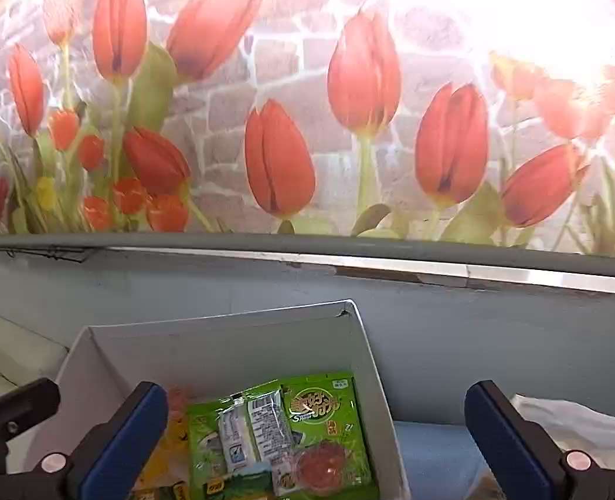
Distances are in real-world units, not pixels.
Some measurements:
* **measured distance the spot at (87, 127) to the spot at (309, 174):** 26.1 cm
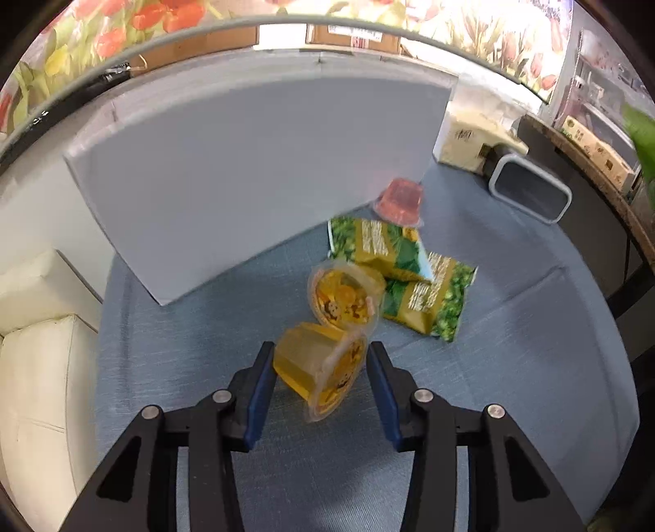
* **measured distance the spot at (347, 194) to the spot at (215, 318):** 13.5 cm
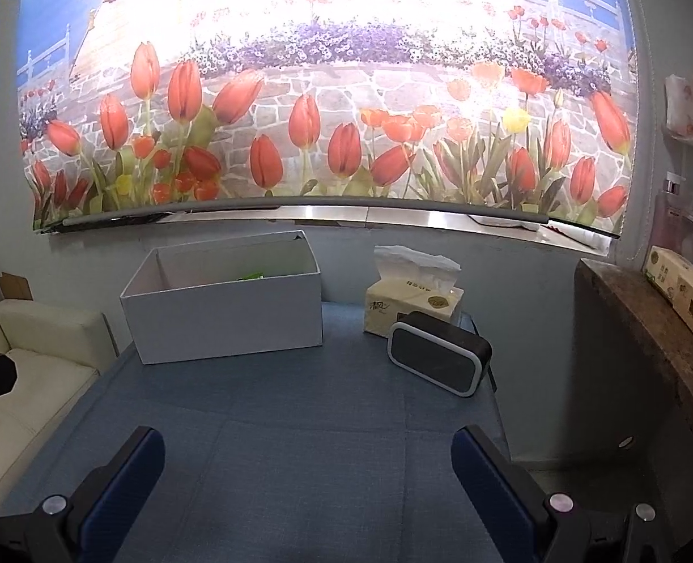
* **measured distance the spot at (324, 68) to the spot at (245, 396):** 53.9 cm
